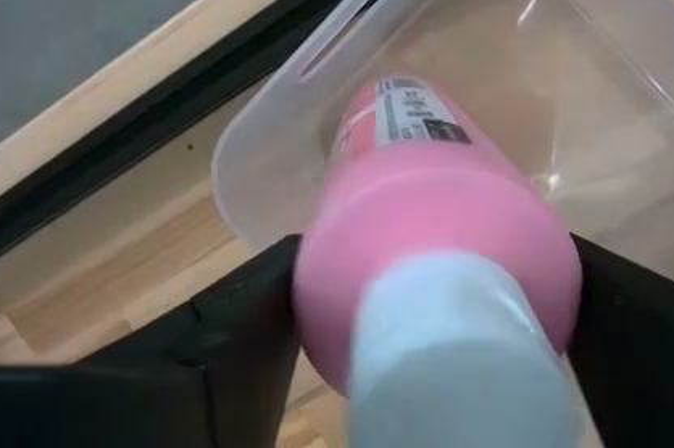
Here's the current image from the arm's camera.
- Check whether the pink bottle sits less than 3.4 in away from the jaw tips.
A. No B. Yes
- B
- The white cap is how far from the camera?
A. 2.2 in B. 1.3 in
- A
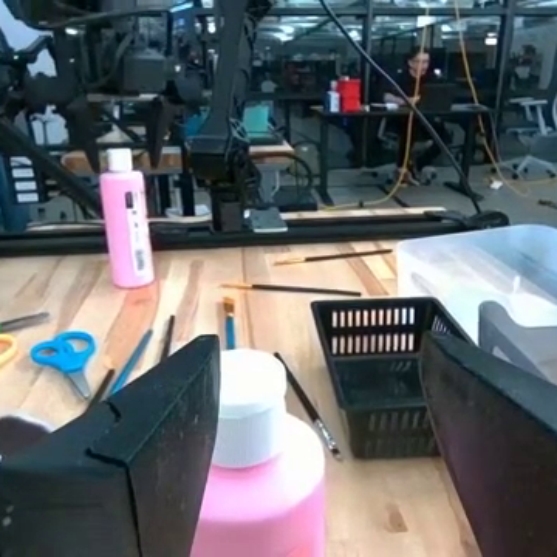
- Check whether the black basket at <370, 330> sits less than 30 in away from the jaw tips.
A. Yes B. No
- A
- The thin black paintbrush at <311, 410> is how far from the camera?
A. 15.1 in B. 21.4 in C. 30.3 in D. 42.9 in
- A
